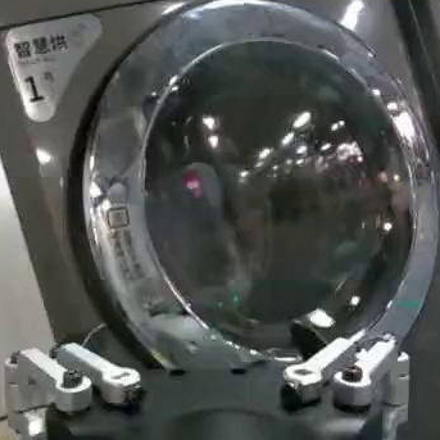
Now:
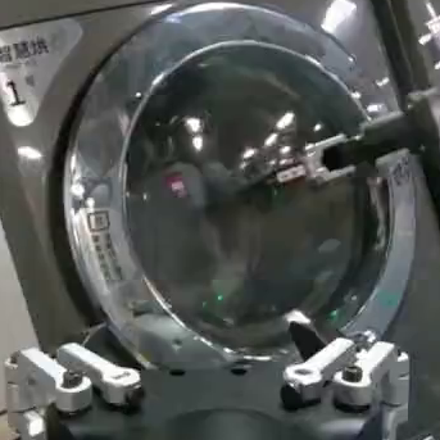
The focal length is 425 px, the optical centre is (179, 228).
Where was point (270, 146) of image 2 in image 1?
[286, 146]
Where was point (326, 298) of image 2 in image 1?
[345, 300]
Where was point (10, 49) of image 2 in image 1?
[30, 45]
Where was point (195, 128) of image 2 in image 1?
[212, 128]
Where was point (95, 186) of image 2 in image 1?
[113, 185]
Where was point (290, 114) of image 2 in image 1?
[307, 113]
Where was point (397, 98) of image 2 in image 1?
[418, 96]
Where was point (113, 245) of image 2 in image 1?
[132, 242]
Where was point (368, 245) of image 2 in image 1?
[388, 248]
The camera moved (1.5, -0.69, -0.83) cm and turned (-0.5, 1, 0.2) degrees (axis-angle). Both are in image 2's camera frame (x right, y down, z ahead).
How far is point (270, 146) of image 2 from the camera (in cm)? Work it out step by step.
Match in image 1: (286, 146)
Lens distortion: small
With the camera's turn undone = (286, 146) rotated by (0.5, -1, -0.2) degrees = (278, 142)
Shift in x = 278 - 270 = 8 px, too small to triangulate
Depth by eye ≈ 61.5 cm
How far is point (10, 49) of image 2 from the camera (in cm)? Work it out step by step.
Match in image 1: (30, 45)
Lens distortion: small
With the camera's turn undone = (30, 45) rotated by (0.5, -1, -0.2) degrees = (20, 40)
Shift in x = 20 - 10 = 10 px
Pixels from centre = 20 - 179 = -159 px
Depth = (focal length × move right - pixels from centre × move ahead) / shift = (425 × 1.5 - (-159) × (-0.83)) / 10 = (637.5 - 131.97) / 10 = 505.53 / 10 = 50.6 cm
